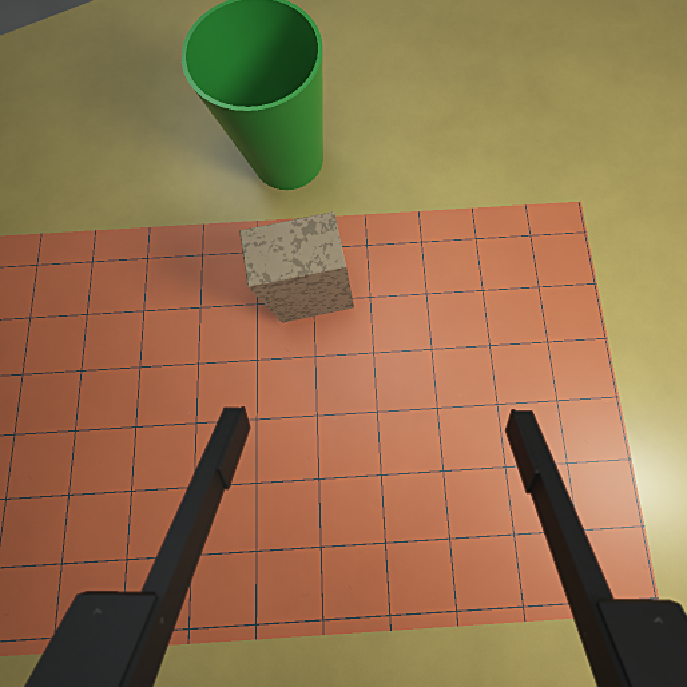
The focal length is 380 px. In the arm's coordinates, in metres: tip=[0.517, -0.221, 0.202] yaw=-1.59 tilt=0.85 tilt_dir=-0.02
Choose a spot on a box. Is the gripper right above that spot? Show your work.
Box: pixel (297, 266)
Where the gripper would land if lowered vertically: (377, 421)
Offset right in the image: about -0.050 m
Offset up in the image: about 0.091 m
Image right, in the arm's axes = (cos(yaw), sin(yaw)) = (cos(-1.59), sin(-1.59)) = (-0.019, -1.000)
Image up, in the arm's axes = (-sin(yaw), cos(yaw)) = (1.000, -0.019)
Move = offset right * image right + offset up * image up = -0.050 * (-0.019, -1.000) + 0.091 * (1.000, -0.019) = (0.092, 0.048) m
New position = tip + move = (0.517, -0.221) + (0.092, 0.048) = (0.609, -0.173) m
Distance to move = sqrt(0.092^2 + 0.048^2) = 0.104 m
Lined up (within 0.02 m)? 0.104 >= 0.02, so no
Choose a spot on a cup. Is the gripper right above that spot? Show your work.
Cup: pixel (259, 71)
Where the gripper would land if lowered vertically: (377, 421)
Offset right in the image: about -0.095 m
Offset up in the image: about 0.268 m
Image right, in the arm's axes = (cos(yaw), sin(yaw)) = (cos(-1.59), sin(-1.59)) = (-0.019, -1.000)
Image up, in the arm's axes = (-sin(yaw), cos(yaw)) = (1.000, -0.019)
Move = offset right * image right + offset up * image up = -0.095 * (-0.019, -1.000) + 0.268 * (1.000, -0.019) = (0.270, 0.090) m
New position = tip + move = (0.517, -0.221) + (0.270, 0.090) = (0.787, -0.131) m
Distance to move = sqrt(0.270^2 + 0.090^2) = 0.285 m
Lined up (within 0.02 m)? 0.285 >= 0.02, so no
